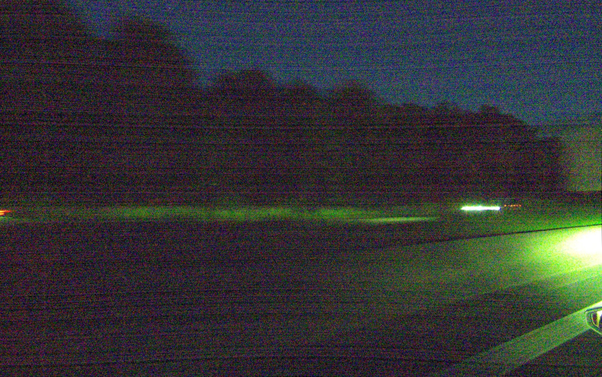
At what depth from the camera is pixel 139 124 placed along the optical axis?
23038 mm

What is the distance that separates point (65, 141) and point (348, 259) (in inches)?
1060

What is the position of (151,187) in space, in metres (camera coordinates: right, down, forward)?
(-11.92, -0.25, 24.28)

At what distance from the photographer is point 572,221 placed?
6827mm

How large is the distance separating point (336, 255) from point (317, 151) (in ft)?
75.1

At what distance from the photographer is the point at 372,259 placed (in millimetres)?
3762

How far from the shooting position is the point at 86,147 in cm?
2368

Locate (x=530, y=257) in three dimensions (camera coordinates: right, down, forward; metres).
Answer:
(4.13, 1.17, 5.60)

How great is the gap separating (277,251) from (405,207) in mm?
29878

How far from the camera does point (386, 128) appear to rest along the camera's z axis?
103 ft

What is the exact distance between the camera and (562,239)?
245 inches

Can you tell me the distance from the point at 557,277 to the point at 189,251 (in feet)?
20.7

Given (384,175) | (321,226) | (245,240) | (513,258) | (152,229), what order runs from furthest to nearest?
(384,175), (513,258), (321,226), (245,240), (152,229)

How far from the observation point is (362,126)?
3121 cm

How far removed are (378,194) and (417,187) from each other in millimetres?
7251

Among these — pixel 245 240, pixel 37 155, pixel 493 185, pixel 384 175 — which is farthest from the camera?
pixel 493 185

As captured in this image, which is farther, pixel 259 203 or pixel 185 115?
pixel 259 203

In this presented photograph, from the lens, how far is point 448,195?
39.7 m

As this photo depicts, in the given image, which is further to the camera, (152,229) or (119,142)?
(119,142)

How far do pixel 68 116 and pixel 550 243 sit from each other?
1047 inches

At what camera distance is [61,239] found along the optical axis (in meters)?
2.62

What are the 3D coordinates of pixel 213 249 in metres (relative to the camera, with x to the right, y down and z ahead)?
(-0.85, 0.54, 2.95)

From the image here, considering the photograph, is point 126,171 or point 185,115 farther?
point 185,115
